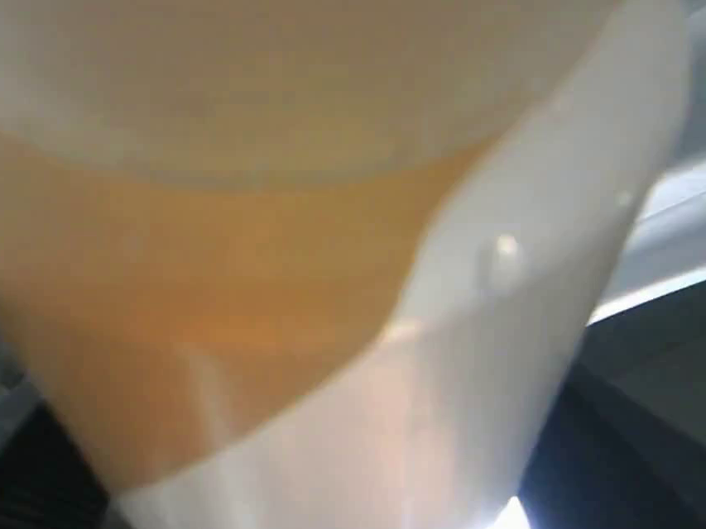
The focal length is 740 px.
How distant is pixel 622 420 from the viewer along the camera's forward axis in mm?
93

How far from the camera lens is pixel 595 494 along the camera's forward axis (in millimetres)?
92

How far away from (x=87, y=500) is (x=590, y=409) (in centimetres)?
6.8

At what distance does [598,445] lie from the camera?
0.091m

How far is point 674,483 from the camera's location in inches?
3.08

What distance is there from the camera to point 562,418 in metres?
0.100

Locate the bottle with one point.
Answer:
(276, 247)

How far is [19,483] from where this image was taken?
8.0cm

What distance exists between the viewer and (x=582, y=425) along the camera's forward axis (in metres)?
0.095

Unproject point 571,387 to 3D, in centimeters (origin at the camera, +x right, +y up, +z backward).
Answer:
(2.9, -1.6, -10.2)

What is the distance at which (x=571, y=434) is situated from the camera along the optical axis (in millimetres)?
98

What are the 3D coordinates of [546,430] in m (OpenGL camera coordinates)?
(0.027, -0.023, -0.105)
